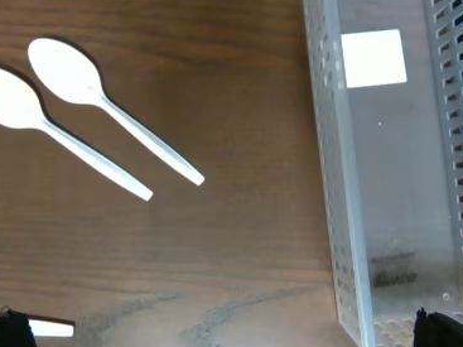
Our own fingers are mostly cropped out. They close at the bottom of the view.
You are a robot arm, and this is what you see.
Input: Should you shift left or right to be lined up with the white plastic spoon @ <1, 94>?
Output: left
